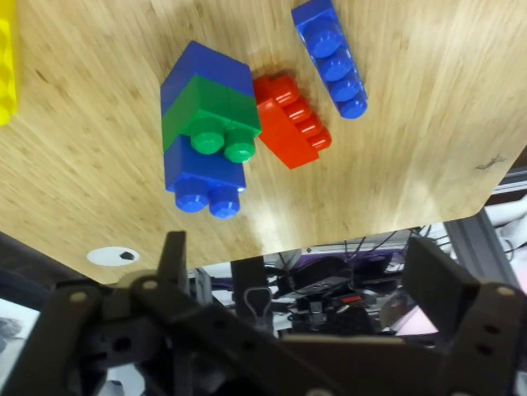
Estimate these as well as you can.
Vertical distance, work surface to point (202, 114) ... 75 mm.
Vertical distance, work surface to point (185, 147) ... 87 mm.
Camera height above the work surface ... 287 mm.
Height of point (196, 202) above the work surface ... 131 mm.
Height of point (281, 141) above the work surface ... 30 mm.
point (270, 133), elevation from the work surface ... 30 mm.
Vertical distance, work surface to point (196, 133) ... 89 mm.
